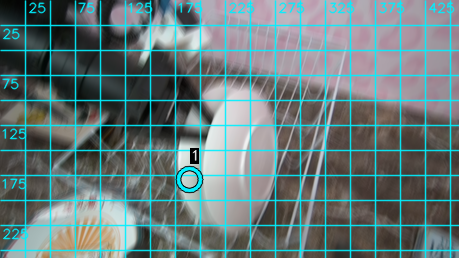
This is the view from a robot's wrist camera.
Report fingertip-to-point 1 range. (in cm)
I estimate 12.8 centimeters.
